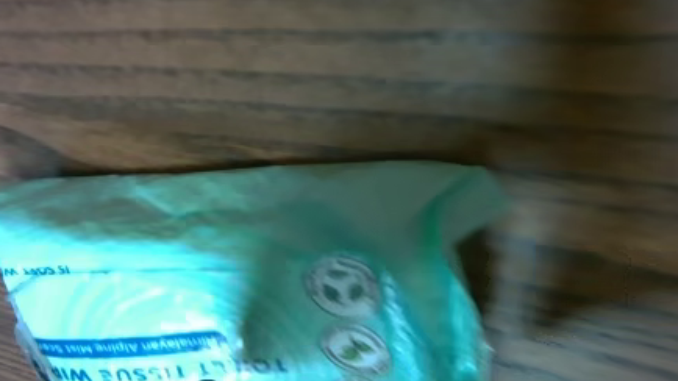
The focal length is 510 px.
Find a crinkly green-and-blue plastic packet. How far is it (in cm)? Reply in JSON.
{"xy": [266, 280], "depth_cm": 9.6}
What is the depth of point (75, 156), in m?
0.122
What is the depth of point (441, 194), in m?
0.092
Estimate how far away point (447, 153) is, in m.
0.094
